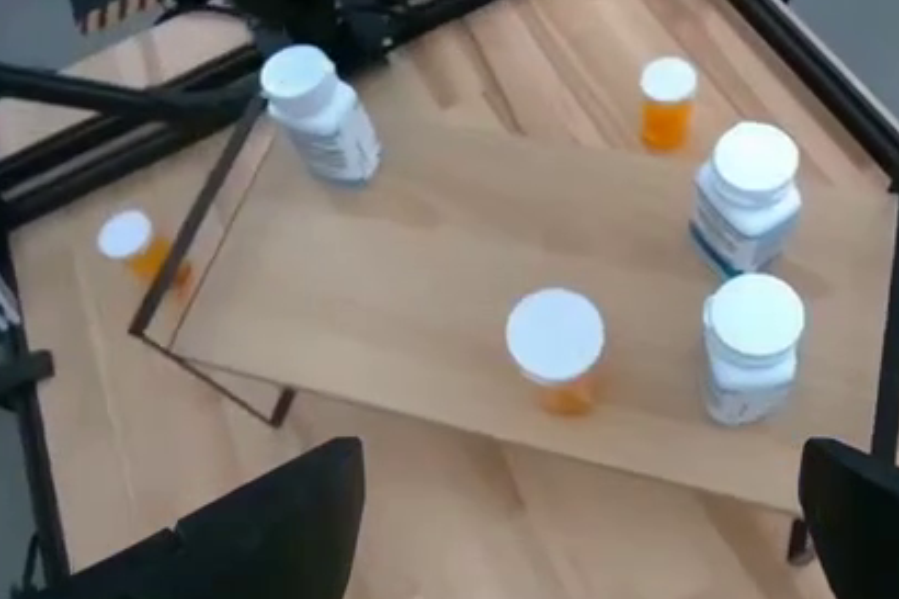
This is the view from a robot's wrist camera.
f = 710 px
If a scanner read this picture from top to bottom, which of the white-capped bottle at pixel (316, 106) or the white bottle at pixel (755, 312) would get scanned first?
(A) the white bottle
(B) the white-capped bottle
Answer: B
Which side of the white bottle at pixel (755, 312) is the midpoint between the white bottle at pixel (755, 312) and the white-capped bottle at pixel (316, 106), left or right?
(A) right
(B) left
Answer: B
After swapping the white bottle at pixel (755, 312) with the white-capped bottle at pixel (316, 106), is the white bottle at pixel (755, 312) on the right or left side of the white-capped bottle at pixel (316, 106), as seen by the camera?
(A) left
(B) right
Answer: A
